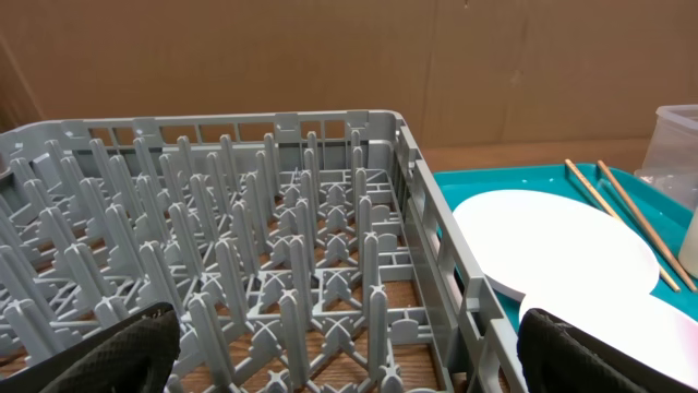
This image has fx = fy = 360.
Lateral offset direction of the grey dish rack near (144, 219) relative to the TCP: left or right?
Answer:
left
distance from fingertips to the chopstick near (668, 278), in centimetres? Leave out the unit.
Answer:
37.7
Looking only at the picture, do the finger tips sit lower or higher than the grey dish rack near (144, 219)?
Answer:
lower
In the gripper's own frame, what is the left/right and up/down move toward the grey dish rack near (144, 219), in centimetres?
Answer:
left: 22.1, down: 11.7
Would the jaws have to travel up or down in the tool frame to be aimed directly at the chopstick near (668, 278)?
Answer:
down
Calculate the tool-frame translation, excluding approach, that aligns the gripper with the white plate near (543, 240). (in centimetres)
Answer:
right: 21.1, down: 13.9
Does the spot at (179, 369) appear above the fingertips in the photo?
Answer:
no
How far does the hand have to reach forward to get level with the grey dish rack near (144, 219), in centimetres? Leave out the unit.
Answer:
25.9
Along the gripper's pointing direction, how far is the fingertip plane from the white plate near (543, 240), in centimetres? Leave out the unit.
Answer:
25.4
